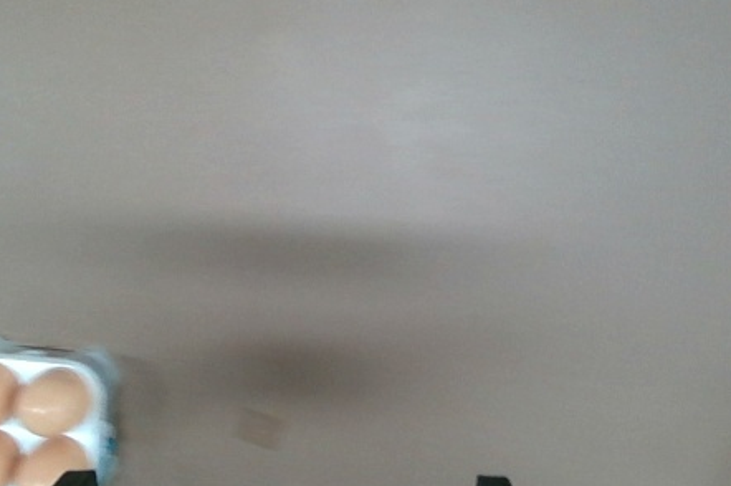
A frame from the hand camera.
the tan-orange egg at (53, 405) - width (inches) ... 1.7
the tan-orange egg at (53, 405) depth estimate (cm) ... 39.0
